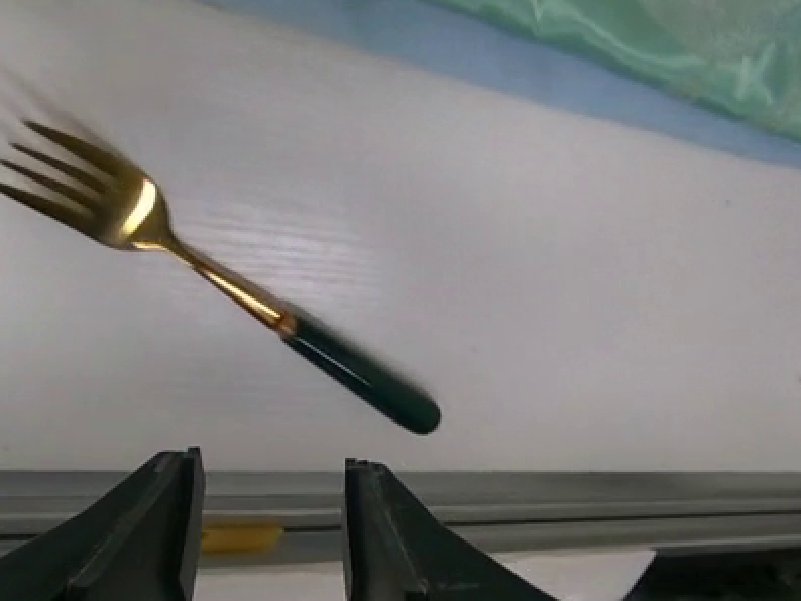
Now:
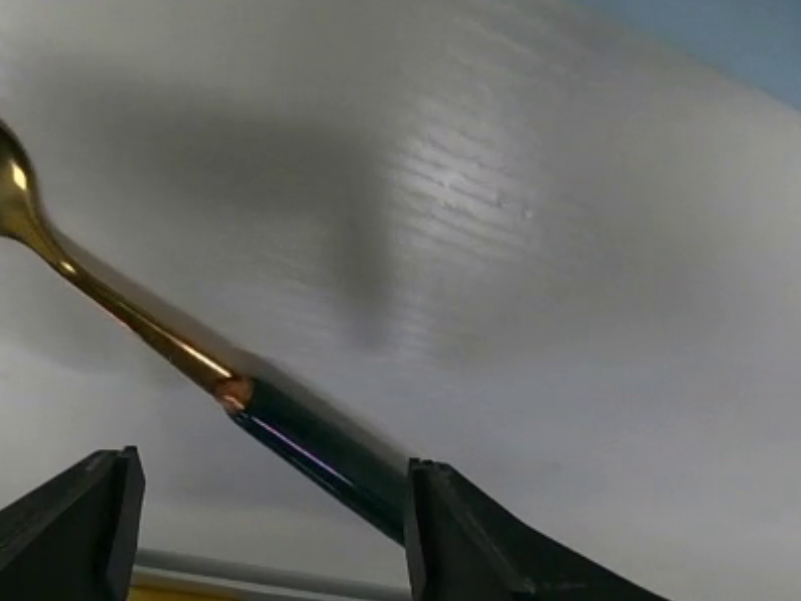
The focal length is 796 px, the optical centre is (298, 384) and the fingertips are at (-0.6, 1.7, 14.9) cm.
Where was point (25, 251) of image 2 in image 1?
[163, 254]
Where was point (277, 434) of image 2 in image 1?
[315, 349]
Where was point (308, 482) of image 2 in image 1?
[337, 382]
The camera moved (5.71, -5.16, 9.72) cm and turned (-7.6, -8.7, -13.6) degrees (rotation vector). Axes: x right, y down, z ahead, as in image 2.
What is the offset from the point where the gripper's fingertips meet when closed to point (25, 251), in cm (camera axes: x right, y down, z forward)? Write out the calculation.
In image 1: (163, 254)
Lens distortion: small
With the camera's turn undone = (163, 254) rotated by (7.6, 8.7, 13.6) degrees = (329, 131)
Disparity in x = 329 - 25 = 304 px
Pixels from centre = 329 - 298 = 31 px
Depth = (focal length × move right - pixels from centre × move ahead) / disparity = (796 × 5.71 - 31 × 9.72) / 304 = (4545.16 - 301.32) / 304 = 4243.84 / 304 = 14.0 cm
Right of the camera = (x - centre x) × depth / focal length = (25 - 298) × 14.0 / 796 = -4.8 cm
Down from the camera = (y - centre y) × depth / focal length = (251 - 384) × 14.0 / 796 = -2.3 cm
Offset = (right, down, depth) - fingertips = (-4.8, -2.3, 14.0) - (-0.6, 1.7, 14.9) = (-4.2, -4.0, -0.9) cm
Between the fingers? no
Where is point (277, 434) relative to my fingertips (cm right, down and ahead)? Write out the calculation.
In image 1: (315, 349)
Lens distortion: small
With the camera's turn undone = (315, 349) rotated by (7.6, 8.7, 13.6) degrees = (458, 261)
Disparity in x = 458 - 277 = 181 px
Pixels from centre = 458 - 298 = 160 px
Depth = (focal length × move right - pixels from centre × move ahead) / disparity = (796 × 5.71 - 160 × 9.72) / 181 = (4545.16 - 1555.2) / 181 = 2989.96 / 181 = 16.5 cm
Right of the camera = (x - centre x) × depth / focal length = (277 - 298) × 16.5 / 796 = -0.4 cm
Down from the camera = (y - centre y) × depth / focal length = (434 - 384) × 16.5 / 796 = 1.0 cm
Offset = (right, down, depth) - fingertips = (-0.4, 1.0, 16.5) - (-0.6, 1.7, 14.9) = (0.2, -0.7, 1.6) cm
Between the fingers? maybe
